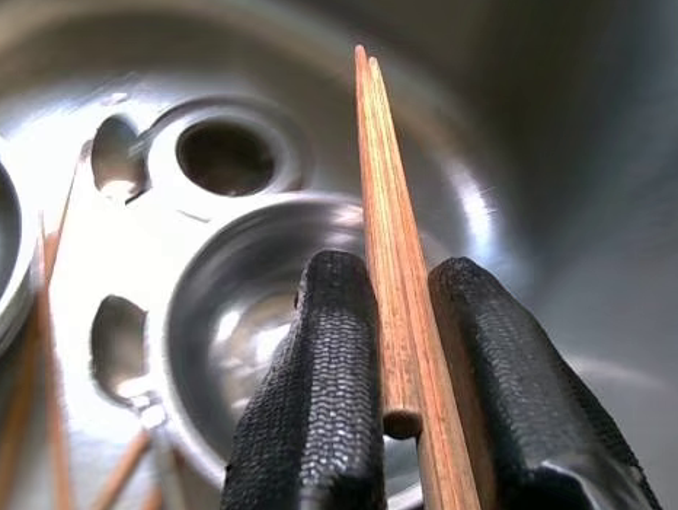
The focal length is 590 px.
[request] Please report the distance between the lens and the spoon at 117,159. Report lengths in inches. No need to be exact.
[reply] I'd estimate 14 inches.
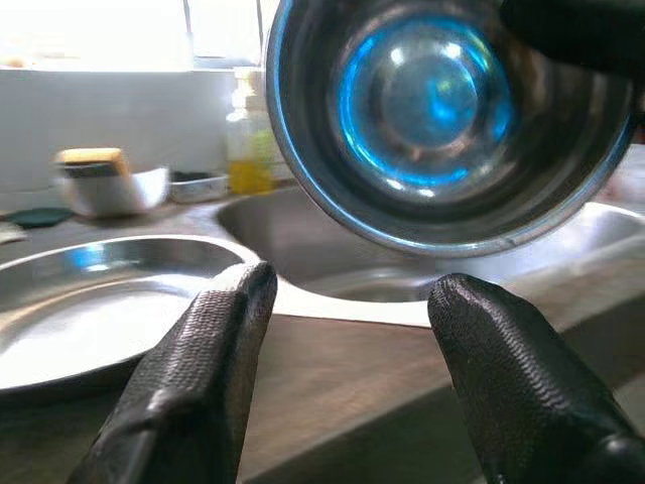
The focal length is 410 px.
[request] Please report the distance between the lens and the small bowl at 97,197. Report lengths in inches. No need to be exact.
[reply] I'd estimate 19 inches.
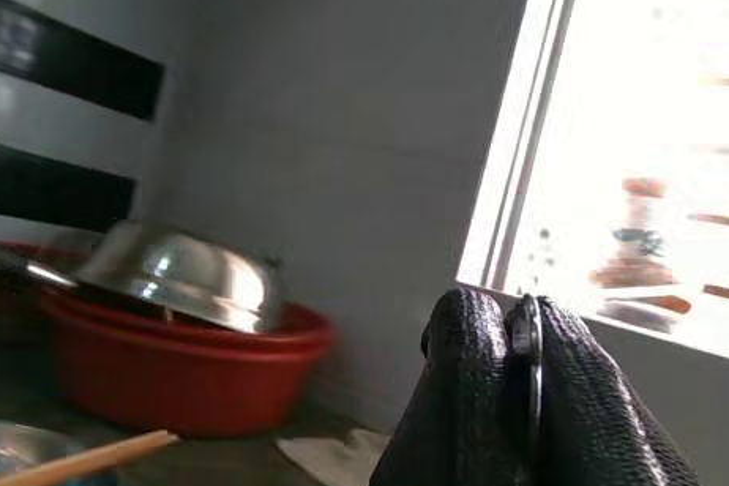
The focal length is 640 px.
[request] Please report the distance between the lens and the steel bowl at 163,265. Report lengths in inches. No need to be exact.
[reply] I'd estimate 23 inches.
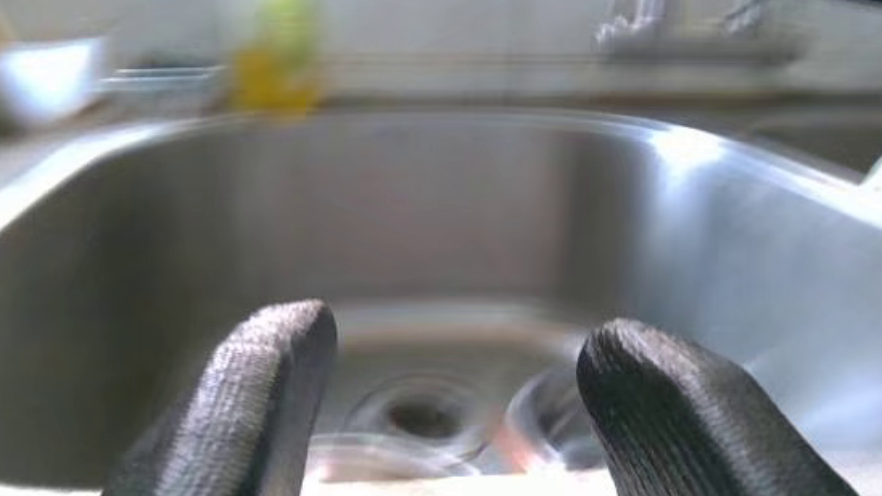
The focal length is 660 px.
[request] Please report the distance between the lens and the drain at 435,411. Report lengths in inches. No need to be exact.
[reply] I'd estimate 20 inches.
